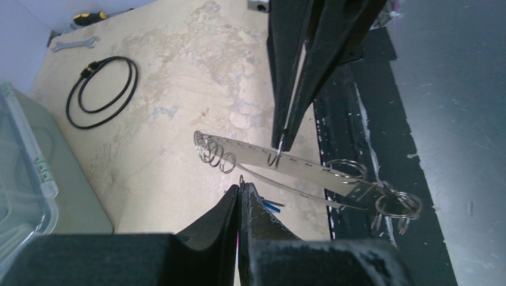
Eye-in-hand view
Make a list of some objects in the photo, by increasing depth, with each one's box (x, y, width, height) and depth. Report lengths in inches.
1. clear plastic container: [0, 84, 58, 195], 12.1 in
2. metal wrench: [51, 36, 49, 16], 27.5 in
3. yellow black screwdriver: [73, 8, 60, 18], 28.3 in

